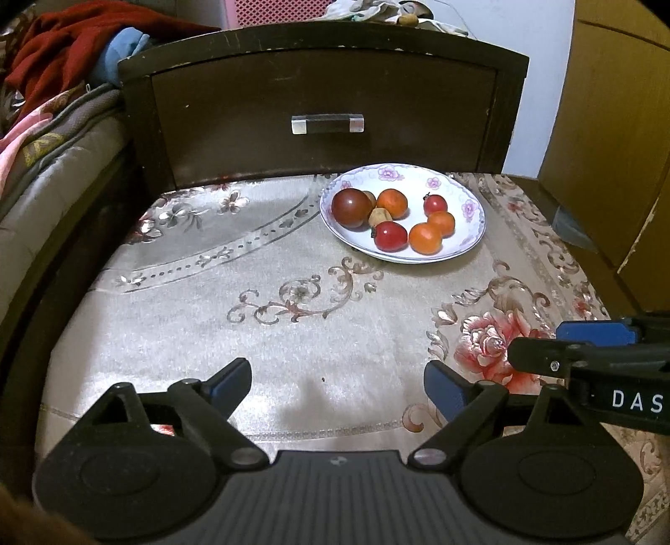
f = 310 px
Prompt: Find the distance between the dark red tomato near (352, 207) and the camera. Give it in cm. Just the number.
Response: 30

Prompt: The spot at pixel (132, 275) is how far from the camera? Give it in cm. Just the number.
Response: 29

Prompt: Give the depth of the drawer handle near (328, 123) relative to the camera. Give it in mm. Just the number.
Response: 340

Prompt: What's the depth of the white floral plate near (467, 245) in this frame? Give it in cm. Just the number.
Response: 28

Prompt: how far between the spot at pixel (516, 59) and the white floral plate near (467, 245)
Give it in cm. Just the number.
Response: 28

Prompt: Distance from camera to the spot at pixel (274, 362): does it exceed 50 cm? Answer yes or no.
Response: No

